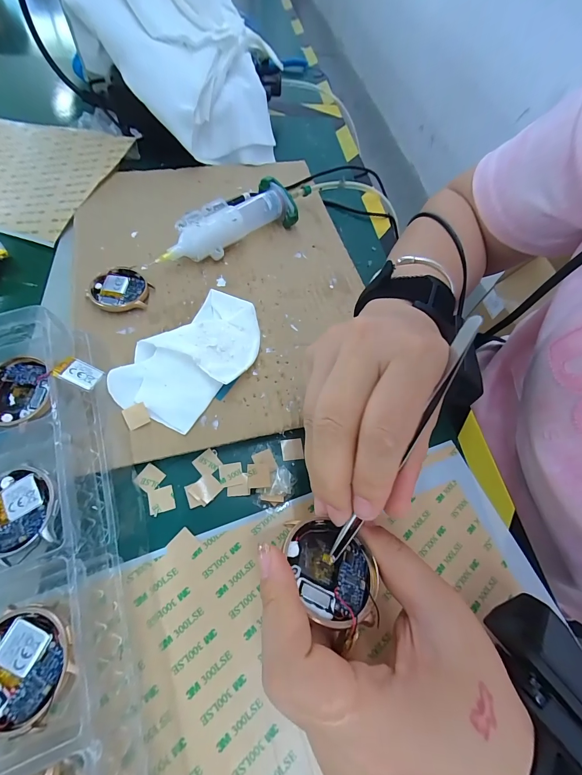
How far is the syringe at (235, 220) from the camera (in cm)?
30.6
